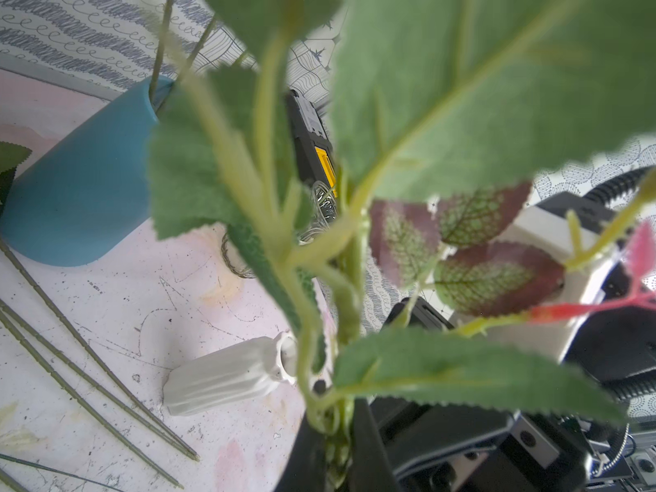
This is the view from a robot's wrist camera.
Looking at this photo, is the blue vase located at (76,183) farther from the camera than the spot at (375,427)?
Yes.
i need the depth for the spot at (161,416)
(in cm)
34.2
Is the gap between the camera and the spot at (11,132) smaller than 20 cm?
No.
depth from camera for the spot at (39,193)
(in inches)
9.6
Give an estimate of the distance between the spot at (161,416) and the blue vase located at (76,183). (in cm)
26.3
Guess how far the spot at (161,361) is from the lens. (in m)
0.364
